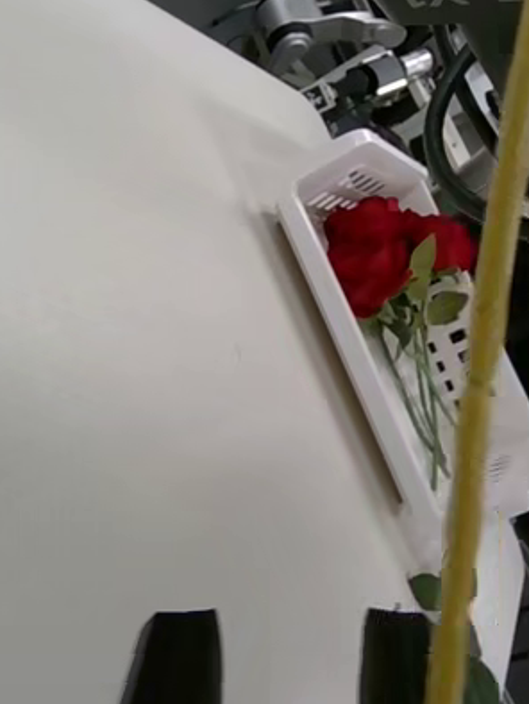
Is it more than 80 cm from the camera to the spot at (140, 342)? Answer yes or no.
no
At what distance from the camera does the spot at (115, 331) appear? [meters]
0.396 m
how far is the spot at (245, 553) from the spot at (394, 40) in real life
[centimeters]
203.6 cm
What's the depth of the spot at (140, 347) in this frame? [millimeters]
410 mm
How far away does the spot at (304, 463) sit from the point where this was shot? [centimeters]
52.5 cm
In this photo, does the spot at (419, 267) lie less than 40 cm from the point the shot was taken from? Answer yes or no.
no
